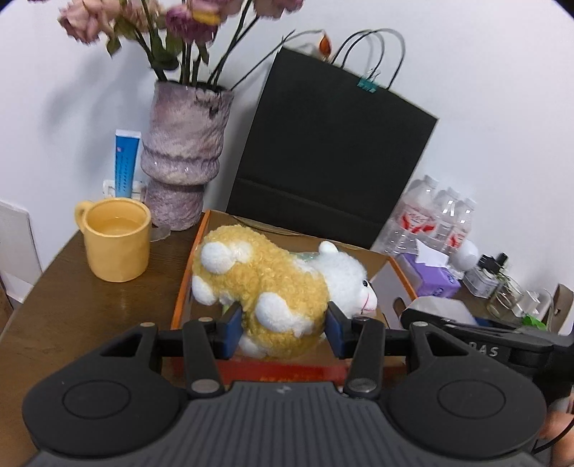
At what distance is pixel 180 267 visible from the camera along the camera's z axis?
1.218 feet

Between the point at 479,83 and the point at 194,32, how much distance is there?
0.555 m

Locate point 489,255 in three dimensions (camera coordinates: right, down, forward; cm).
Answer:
(63.4, 4.3, 65.2)

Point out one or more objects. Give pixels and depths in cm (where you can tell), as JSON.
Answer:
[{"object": "yellow mug", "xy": [115, 239], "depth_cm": 26.6}, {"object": "open cardboard box", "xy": [186, 285]}]

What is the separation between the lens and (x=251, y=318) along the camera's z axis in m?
0.138

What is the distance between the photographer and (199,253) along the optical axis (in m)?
0.156

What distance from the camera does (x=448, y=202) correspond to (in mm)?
512

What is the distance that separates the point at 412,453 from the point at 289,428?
0.026 meters

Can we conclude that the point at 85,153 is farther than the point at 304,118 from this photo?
Yes

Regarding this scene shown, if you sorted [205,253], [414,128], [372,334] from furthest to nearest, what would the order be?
[414,128] → [205,253] → [372,334]

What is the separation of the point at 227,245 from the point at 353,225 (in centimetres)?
31.3

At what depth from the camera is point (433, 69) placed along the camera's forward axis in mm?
381

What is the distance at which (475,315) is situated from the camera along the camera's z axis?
1.783 ft

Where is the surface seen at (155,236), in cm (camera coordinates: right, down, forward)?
(-20.8, -0.9, 39.8)

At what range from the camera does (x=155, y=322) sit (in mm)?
283

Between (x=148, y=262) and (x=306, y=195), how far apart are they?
25.5cm

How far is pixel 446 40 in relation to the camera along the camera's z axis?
340 mm

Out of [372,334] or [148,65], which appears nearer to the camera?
[372,334]
